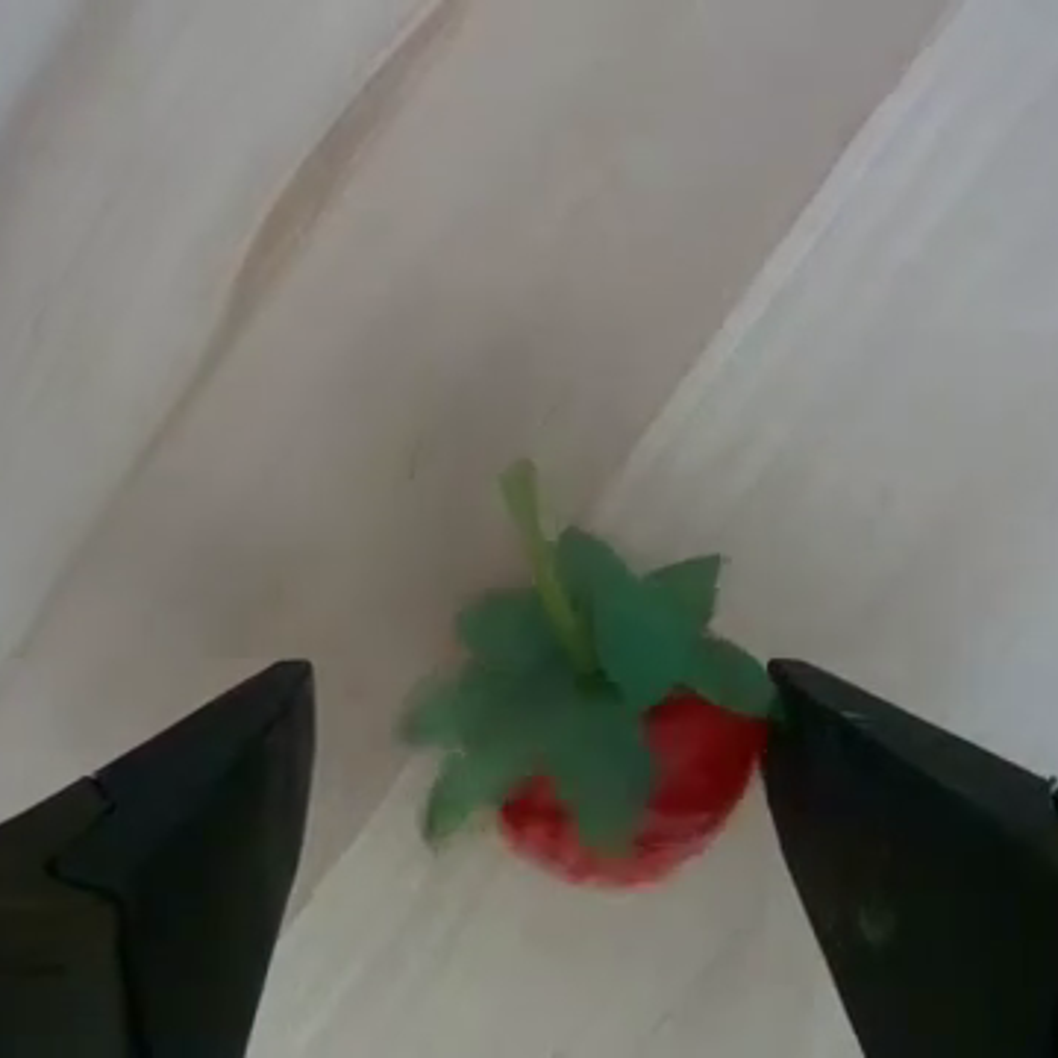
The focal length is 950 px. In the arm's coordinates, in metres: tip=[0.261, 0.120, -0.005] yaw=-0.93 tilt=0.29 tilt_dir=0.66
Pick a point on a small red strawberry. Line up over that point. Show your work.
Small red strawberry: at (601, 745)
Spot straight below the gripper: (534, 705)
Gap right in the picture ≈ 0.006 m
Gap up in the picture ≈ -0.002 m
Picture right, in the arm's axes = (cos(yaw), sin(yaw)) = (cos(-0.93), sin(-0.93)) = (0.598, -0.802)
Picture up, in the arm's axes = (-sin(yaw), cos(yaw)) = (0.802, 0.598)
Move = gap right · picture right + gap up · picture up = 0.006 · (0.598, -0.802) + (-0.002) · (0.802, 0.598) = (0.002, -0.006) m
Target = tip + move = (0.261, 0.120) + (0.002, -0.006) = (0.263, 0.114) m
Distance to move = √(0.002² + (-0.006)²) = 0.006 m
Lined up before the move (within 0.02 m)? 0.006 < 0.02, so yes
